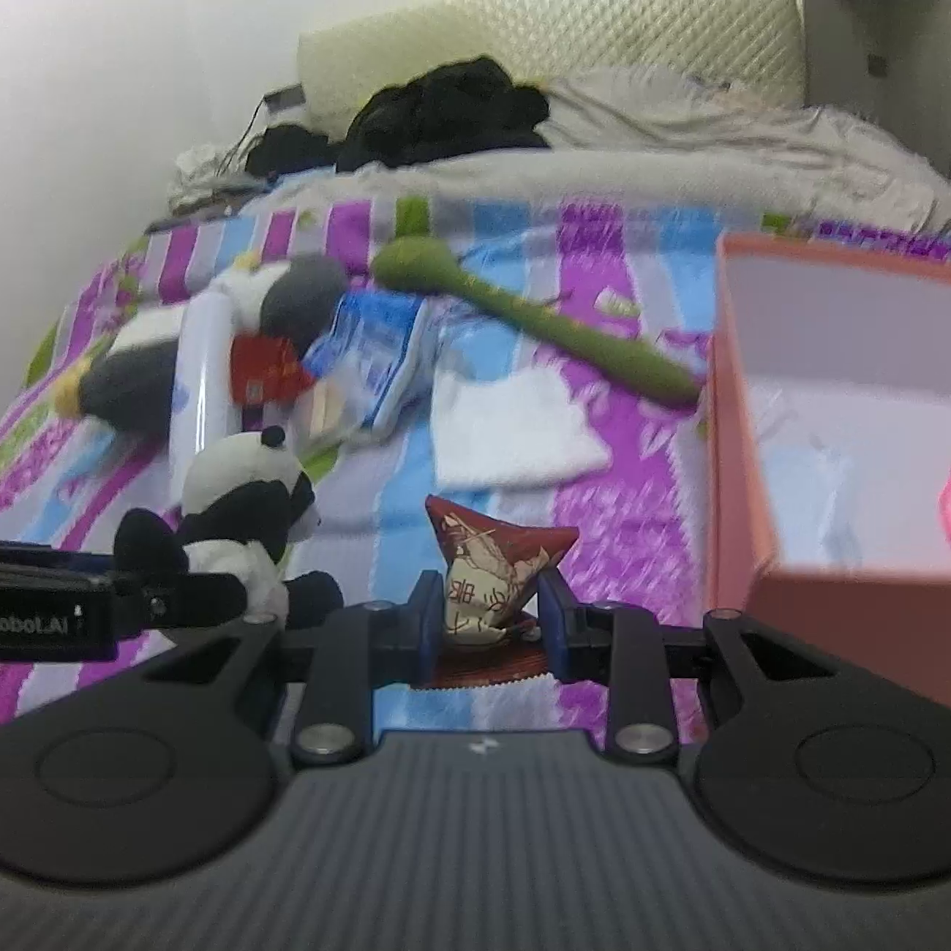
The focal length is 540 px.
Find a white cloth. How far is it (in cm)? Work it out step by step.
Position in the image: (516, 431)
Edge pixels: (431, 431), (587, 424)
Size in the image = √((587 − 431)² + (431 − 424)²) = 156 px
True size ≈ 11.2 cm
Distance from the camera = focal length × true size ÷ size in the image = 540 × 11.2 ÷ 156 = 38.8 cm
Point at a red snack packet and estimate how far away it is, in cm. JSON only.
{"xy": [268, 371], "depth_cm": 42.2}
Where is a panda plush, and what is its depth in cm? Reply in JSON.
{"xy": [248, 497], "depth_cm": 20.4}
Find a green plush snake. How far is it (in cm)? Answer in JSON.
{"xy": [418, 265], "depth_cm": 59.4}
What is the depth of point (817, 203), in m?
0.570
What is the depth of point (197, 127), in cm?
163.4
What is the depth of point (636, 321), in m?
0.486
